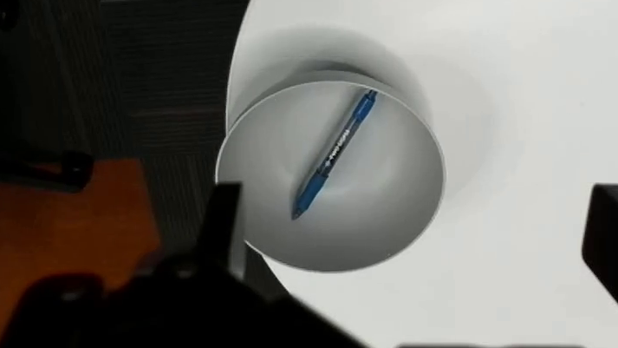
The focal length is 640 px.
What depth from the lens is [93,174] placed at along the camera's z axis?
140.4 cm

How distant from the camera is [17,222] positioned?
4.881ft

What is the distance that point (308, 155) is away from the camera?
1.751 ft

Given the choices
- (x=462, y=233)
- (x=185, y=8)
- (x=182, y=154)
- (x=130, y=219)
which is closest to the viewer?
(x=462, y=233)

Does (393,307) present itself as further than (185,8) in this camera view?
No

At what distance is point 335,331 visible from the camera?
0.09m

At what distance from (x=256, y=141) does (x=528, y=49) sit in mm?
222

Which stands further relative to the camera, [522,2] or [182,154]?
[182,154]

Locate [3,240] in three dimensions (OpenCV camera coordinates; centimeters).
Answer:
(-73.3, 15.9, 152.3)

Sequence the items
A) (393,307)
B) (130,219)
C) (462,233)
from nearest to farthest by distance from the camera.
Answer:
(462,233) → (393,307) → (130,219)

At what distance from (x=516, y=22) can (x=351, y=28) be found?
0.12 m

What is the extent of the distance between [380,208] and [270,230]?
0.09 metres

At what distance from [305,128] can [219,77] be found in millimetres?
783

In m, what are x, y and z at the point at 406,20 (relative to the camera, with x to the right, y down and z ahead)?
(0.073, -0.115, 0.473)

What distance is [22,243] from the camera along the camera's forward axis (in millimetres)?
1525

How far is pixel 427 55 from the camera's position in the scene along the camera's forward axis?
488 mm

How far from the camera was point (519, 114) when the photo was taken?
0.52m

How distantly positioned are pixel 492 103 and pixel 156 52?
0.88m

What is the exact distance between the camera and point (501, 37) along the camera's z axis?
48.0cm

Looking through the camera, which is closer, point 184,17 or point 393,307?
point 393,307

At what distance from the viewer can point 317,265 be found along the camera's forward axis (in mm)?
519

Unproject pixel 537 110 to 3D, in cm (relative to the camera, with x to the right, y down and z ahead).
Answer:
(18.3, -5.1, 51.3)

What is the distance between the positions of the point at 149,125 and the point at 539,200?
0.95 m
